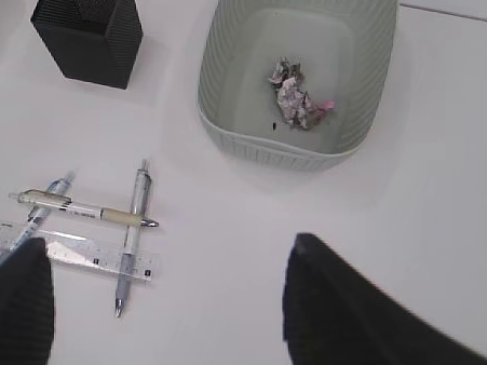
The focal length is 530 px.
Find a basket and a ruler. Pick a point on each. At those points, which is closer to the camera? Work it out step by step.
Basket: pixel (321, 11), depth ≈ 57.0 cm
Ruler: pixel (88, 254), depth ≈ 50.2 cm
Depths: 50.2 < 57.0
Closer: ruler
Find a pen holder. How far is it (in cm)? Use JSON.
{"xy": [85, 19], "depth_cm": 57.9}
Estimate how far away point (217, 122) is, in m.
0.54
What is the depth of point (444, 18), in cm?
56.2
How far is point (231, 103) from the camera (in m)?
0.55
